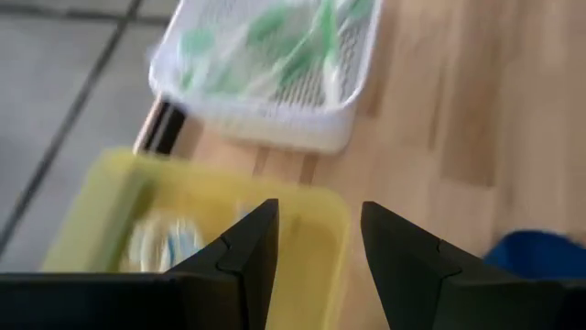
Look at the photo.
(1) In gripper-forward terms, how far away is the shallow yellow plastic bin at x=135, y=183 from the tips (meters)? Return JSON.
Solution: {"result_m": 0.128}
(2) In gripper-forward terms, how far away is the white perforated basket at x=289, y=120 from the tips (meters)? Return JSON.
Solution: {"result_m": 0.095}
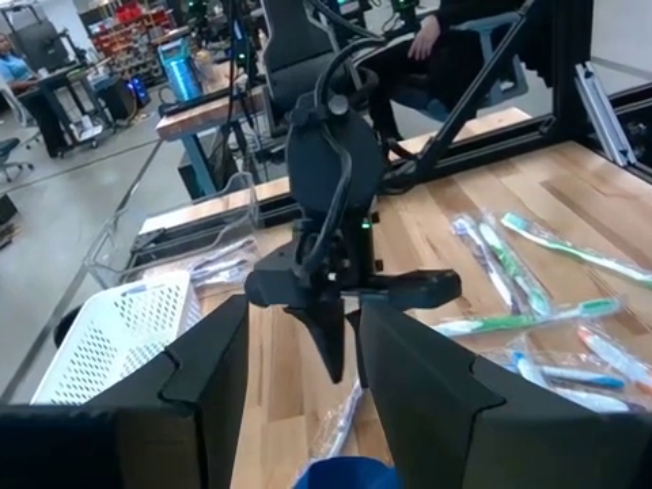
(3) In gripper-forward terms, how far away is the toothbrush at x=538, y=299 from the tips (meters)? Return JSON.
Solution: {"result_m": 0.292}
